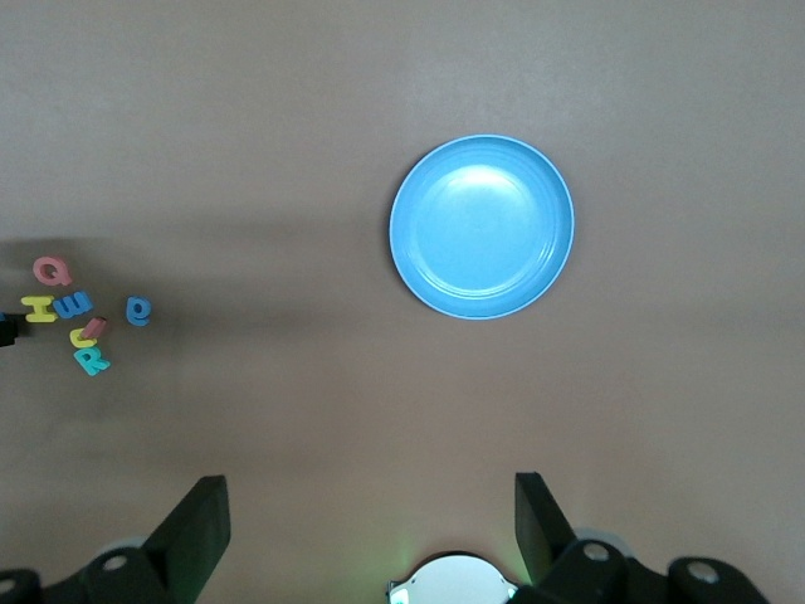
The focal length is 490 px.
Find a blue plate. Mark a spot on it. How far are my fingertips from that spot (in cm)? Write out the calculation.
Where the fingertips would meet: pixel (373, 481), depth ~ 16.4 cm
Blue plate: pixel (482, 213), depth ~ 53.3 cm
Ahead = object depth - fingertip depth = 53.3 - 16.4 = 36.9 cm
Right of the fingertips ~ 9.5 cm
Down from the fingertips ~ -15.9 cm
Straight-line distance = sqrt(ahead**2 + right**2 + down**2) = sqrt(36.9**2 + 9.5**2 + (-15.9)**2) = 41.3 cm
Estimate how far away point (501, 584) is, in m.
0.659
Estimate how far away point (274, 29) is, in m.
0.477
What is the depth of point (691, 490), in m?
0.653
